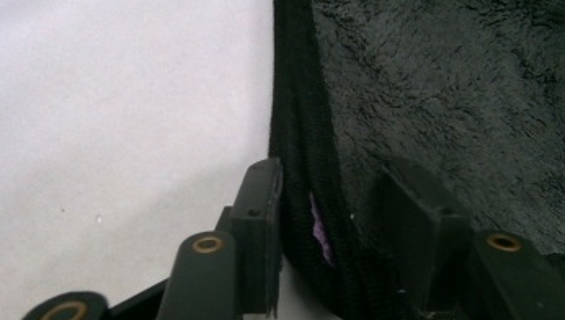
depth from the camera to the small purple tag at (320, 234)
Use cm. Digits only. 8.8
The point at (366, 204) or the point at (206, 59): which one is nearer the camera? point at (366, 204)
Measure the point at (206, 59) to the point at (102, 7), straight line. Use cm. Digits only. 4.3
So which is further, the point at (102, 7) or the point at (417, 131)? point at (102, 7)
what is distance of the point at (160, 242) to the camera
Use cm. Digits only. 10.3
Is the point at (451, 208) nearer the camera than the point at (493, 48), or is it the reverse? point at (451, 208)
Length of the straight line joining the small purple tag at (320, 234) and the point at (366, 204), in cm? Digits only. 1.5
